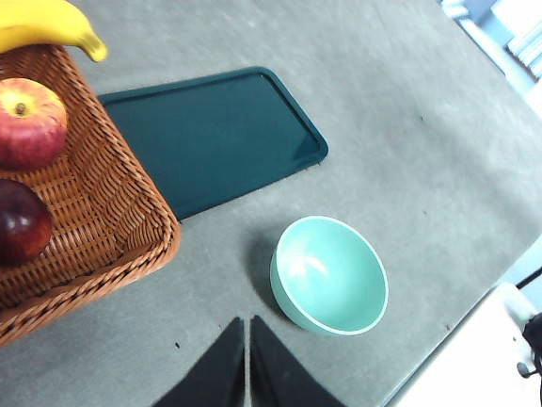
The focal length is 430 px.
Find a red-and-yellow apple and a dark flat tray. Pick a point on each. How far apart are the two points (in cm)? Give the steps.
Red-and-yellow apple: pixel (21, 120), depth ≈ 33.1 cm
Dark flat tray: pixel (213, 132), depth ≈ 50.6 cm
Difference in the image plane ≈ 13.7 cm
Depth difference = 50.6 − 33.1 = 17.5 cm
Total distance = √(difference in the image plane² + depth difference²) = √(13.7² + 17.5²) = 22.2 cm
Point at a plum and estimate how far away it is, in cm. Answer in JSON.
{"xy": [5, 220], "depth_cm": 29.6}
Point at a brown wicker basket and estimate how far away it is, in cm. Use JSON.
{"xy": [118, 185], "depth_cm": 37.3}
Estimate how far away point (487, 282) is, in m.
0.57
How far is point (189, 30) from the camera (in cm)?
58.5
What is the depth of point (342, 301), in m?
0.45
